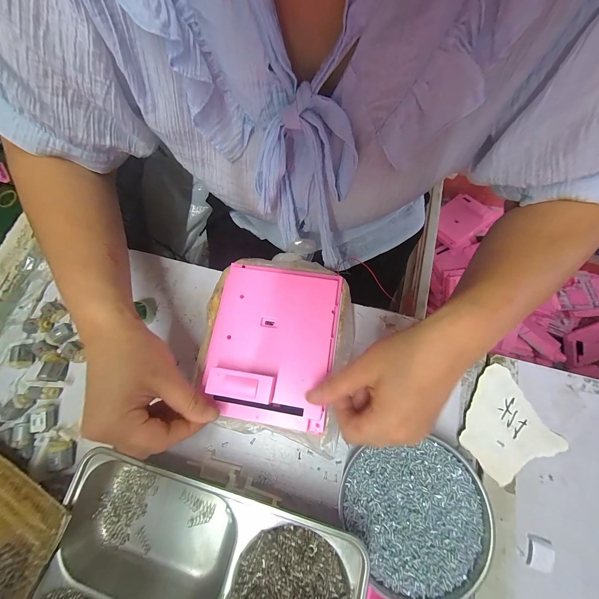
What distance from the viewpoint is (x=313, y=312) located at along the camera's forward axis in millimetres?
264

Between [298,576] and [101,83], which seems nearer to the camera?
[101,83]

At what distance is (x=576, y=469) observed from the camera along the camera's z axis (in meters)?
0.252

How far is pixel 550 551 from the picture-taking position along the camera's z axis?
9.15 inches

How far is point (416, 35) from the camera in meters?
0.146

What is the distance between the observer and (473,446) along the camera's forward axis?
0.261 meters

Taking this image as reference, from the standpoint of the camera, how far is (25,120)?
0.216m

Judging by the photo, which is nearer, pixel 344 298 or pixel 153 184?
pixel 344 298

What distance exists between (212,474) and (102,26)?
14.90 inches

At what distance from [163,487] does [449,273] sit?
30.77 inches

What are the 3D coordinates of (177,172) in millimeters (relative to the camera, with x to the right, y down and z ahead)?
(-366, -382, 759)

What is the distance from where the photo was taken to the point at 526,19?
5.37 inches

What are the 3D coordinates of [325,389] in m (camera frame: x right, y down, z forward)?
(0.021, 0.075, 0.212)

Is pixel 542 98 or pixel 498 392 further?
pixel 498 392

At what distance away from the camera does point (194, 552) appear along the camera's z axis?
0.827 ft

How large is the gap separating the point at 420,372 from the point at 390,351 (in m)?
0.025

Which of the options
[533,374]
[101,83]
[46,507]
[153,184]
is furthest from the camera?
[153,184]

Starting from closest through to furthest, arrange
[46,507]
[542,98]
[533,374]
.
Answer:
[542,98]
[46,507]
[533,374]

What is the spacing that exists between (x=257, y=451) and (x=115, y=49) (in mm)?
361

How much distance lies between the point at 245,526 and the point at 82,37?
0.397 meters

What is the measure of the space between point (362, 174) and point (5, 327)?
487 millimetres

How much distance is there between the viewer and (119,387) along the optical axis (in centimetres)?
18.5

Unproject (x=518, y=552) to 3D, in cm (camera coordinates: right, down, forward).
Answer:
(20.6, 23.9, 23.9)
